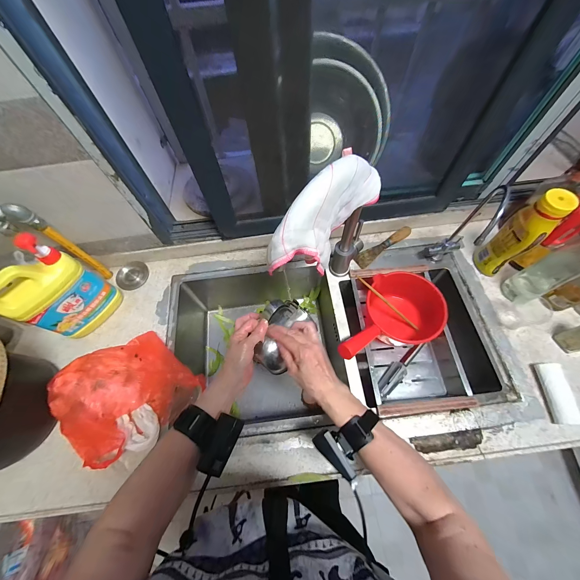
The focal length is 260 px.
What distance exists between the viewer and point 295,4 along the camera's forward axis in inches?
13.41

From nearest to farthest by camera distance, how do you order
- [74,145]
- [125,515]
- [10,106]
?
[125,515] → [10,106] → [74,145]

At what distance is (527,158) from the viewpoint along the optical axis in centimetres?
63.6

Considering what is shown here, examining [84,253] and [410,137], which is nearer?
[84,253]

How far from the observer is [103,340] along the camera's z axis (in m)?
0.628

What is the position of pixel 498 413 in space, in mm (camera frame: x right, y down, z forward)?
(430, 254, 530)

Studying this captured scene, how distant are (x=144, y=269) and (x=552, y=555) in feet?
6.439

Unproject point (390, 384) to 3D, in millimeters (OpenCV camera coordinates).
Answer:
(241, 227, 617)

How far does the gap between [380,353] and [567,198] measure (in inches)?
18.59

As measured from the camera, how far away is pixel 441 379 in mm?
623

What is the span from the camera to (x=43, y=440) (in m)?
0.529

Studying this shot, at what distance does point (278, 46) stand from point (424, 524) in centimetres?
65.5

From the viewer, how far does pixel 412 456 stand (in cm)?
34.1

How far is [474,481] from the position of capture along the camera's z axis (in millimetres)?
1178

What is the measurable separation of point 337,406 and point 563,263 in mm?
570

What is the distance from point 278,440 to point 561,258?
0.697m

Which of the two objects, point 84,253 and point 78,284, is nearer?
point 78,284

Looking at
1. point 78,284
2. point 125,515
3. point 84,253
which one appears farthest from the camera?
point 84,253

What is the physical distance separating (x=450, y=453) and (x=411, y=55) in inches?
37.14

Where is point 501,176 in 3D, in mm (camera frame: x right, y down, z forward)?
(530, -285, 642)

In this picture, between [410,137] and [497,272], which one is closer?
[497,272]

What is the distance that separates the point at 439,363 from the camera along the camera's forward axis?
63.7 centimetres

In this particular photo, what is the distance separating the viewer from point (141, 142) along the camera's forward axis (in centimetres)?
63.4
